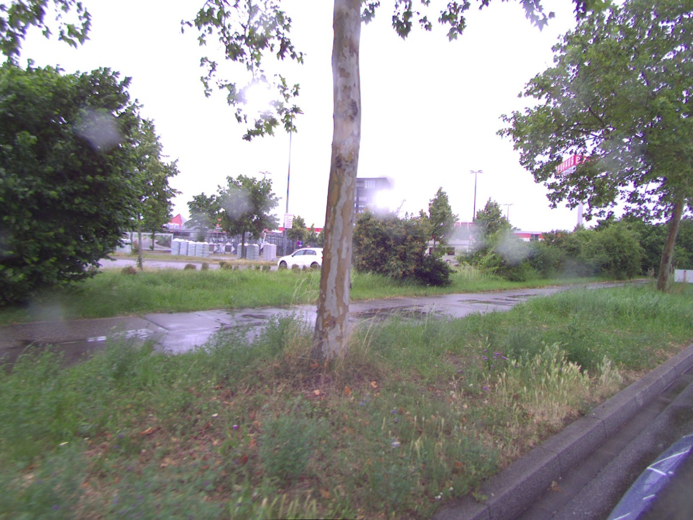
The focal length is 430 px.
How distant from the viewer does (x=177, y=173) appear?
1773cm

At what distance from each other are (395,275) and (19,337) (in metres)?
12.9

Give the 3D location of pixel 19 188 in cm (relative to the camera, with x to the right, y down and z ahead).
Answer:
(-554, -116, 690)

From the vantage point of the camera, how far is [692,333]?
26.7ft

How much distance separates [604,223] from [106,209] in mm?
42970

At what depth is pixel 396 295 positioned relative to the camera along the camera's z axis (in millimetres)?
14552

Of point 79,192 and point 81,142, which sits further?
point 79,192

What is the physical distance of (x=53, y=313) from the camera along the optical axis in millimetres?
7652

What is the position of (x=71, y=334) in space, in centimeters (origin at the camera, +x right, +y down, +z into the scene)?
(-433, 113, 649)

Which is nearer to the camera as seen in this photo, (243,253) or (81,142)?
(81,142)

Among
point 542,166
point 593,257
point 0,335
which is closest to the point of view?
point 0,335

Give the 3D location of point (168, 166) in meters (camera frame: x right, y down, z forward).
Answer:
(-7.55, -3.83, 17.67)

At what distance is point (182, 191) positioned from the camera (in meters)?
17.6

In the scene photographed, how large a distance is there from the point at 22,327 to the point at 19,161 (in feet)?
9.52

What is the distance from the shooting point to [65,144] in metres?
7.28

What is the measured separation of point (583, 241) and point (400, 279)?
56.8 feet

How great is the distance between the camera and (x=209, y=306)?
399 inches

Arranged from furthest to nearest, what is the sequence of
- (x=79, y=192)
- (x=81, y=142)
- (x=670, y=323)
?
(x=670, y=323), (x=79, y=192), (x=81, y=142)

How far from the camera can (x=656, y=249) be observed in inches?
1556

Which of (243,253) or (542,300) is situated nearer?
(542,300)

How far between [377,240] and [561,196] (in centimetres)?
733

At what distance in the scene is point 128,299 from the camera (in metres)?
9.36

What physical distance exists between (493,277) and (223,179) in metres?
23.4
